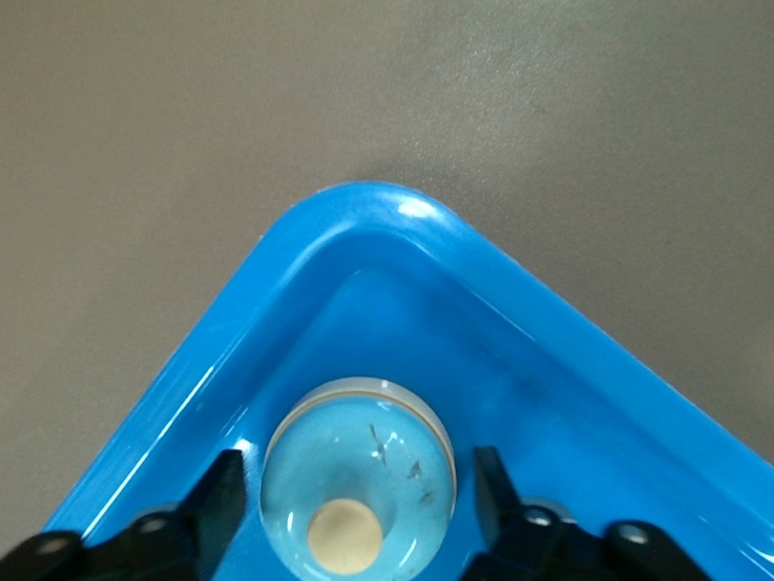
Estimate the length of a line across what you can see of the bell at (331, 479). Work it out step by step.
Actual size: about 5.8 cm
Edge pixels: (263, 479), (456, 479)
Size in the image = 456 - 263 = 193 px
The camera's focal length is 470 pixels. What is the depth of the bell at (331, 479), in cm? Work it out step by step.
Depth = focal length * actual size / size in the image = 470 * 5.8 / 193 = 14.1 cm
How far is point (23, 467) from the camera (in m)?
0.171
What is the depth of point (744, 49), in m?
0.155
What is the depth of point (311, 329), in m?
0.160
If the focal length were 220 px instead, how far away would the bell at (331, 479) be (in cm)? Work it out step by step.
Depth = focal length * actual size / size in the image = 220 * 5.8 / 193 = 6.6 cm
